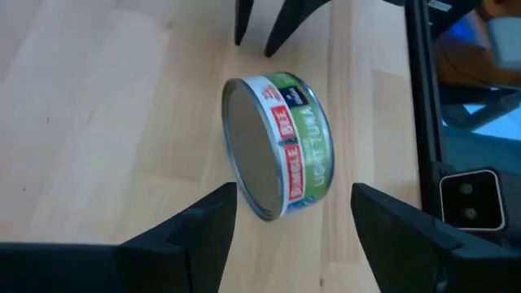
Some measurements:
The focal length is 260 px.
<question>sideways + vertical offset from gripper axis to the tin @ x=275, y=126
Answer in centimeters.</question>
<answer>0.4 cm left, 2.3 cm up</answer>
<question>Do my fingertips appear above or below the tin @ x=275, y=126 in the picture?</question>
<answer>below</answer>
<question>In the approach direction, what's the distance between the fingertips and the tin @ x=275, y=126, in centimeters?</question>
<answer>approximately 2.2 cm</answer>
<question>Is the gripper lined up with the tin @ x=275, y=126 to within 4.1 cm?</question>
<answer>yes</answer>
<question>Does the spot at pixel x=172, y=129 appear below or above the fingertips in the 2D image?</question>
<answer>above</answer>
